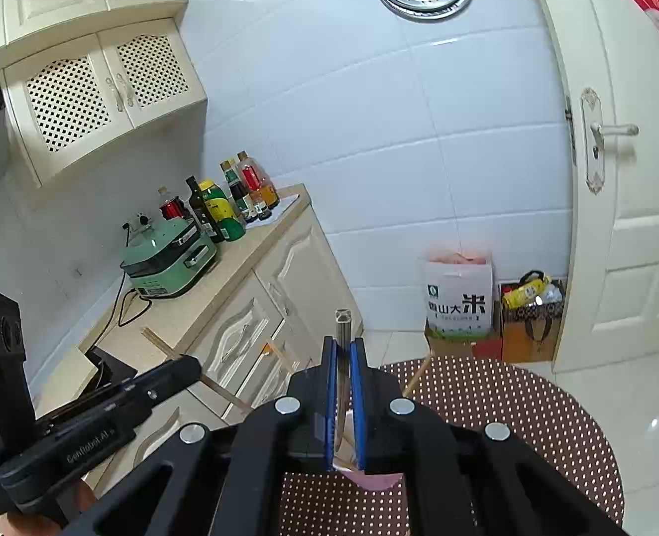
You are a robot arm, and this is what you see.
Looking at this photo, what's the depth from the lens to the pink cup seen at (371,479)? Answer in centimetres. 28.5
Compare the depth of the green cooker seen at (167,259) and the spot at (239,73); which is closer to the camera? green cooker seen at (167,259)
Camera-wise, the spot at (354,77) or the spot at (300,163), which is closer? spot at (354,77)
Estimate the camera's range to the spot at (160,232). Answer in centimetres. 77.8
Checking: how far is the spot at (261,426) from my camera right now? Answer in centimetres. 7.3
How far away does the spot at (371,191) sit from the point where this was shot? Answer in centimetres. 98.2
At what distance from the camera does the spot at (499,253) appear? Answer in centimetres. 92.2
